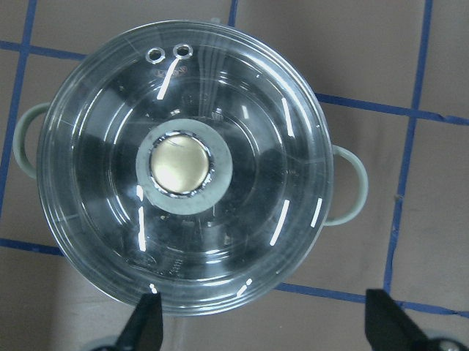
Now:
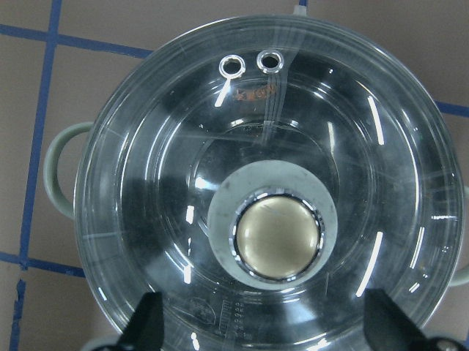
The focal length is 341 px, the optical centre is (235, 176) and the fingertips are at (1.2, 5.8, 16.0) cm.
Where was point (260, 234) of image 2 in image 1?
[167, 160]
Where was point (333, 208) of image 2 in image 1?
[228, 153]
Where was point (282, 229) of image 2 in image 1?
[184, 158]
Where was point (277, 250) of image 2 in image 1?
[179, 172]
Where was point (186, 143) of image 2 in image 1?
[135, 128]
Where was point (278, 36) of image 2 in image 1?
[192, 36]
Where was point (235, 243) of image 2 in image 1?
[150, 168]
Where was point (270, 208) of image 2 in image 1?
[175, 143]
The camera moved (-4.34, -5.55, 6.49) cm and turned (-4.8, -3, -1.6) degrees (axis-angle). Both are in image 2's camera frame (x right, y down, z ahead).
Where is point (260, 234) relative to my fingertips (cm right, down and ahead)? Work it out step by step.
Same point in image 1: (167, 160)
Lens distortion: small
Without the rotation = (167, 160) rotated by (4.8, 3, 1.6) degrees = (186, 130)
Disparity in y = 130 − 234 = -104 px
Pixels from centre = 130 − 176 = -46 px
Depth = (focal length × move down − pixels from centre × move ahead) / disparity = (341 × (-5.55) − (-46) × 6.49) / (-104) = (-1892.55 − (-298.54)) / (-104) = -1594.01 / (-104) = 15.3 cm
Right of the camera = (x − centre x) × depth / focal length = (260 − 235) × 15.3 / 341 = 1.1 cm
Down from the camera = (y − centre y) × depth / focal length = (234 − 176) × 15.3 / 341 = 2.6 cm
Offset = (right, down, depth) − fingertips = (1.1, 2.6, 15.3) − (1.2, 5.8, 16.0) = (-0.1, -3.2, -0.7) cm
If I closed now, would that point be between the fingertips? no
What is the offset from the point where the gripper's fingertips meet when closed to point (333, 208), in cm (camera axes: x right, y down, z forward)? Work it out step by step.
Same point in image 1: (228, 153)
Lens distortion: small
Without the rotation = (228, 153) rotated by (4.8, 3, 1.6) degrees = (247, 124)
Disparity in x = 247 − 333 = -86 px
Pixels from centre = 247 − 235 = 12 px
Depth = (focal length × move right − pixels from centre × move ahead) / disparity = (341 × (-4.34) − 12 × 6.49) / (-86) = (-1479.94 − 77.88) / (-86) = -1557.82 / (-86) = 18.1 cm
Right of the camera = (x − centre x) × depth / focal length = (333 − 235) × 18.1 / 341 = 5.2 cm
Down from the camera = (y − centre y) × depth / focal length = (208 − 176) × 18.1 / 341 = 1.7 cm
Offset = (right, down, depth) − fingertips = (5.2, 1.7, 18.1) − (1.2, 5.8, 16.0) = (4.0, -4.1, 2.1) cm
If I closed now, would that point be between the fingertips? no
